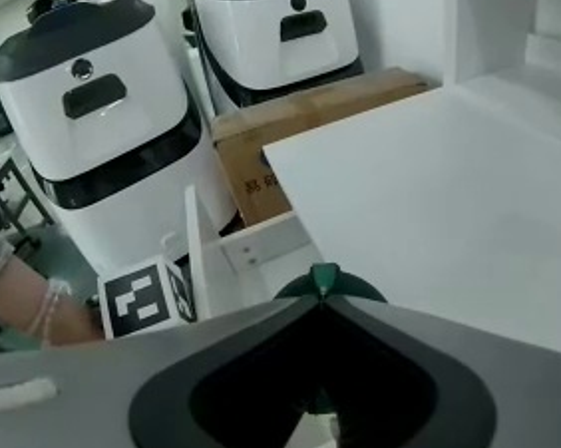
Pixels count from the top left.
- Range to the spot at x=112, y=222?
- 34.6 in or so.
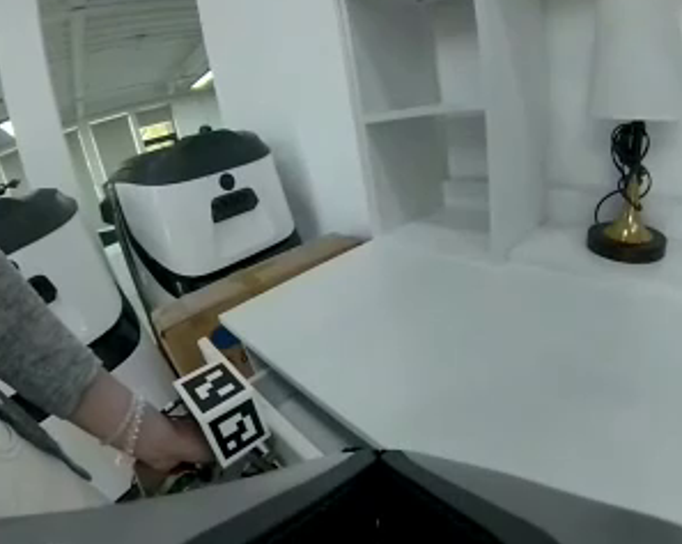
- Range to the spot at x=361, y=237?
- 46.7 in or so.
